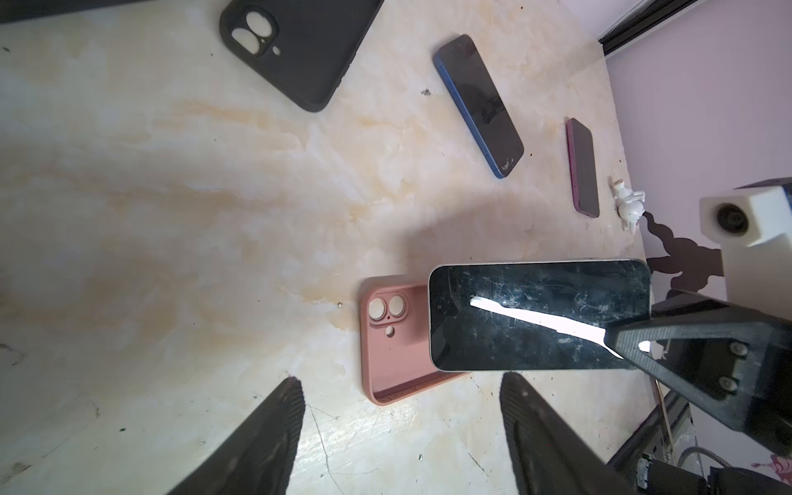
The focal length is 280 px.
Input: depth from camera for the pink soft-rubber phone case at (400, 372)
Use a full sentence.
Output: The pink soft-rubber phone case at (400, 372) is at a depth of 8.1 inches.
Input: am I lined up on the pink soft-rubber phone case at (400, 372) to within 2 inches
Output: no
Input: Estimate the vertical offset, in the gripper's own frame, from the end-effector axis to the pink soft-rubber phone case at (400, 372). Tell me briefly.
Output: The gripper should go 3.5 inches down.
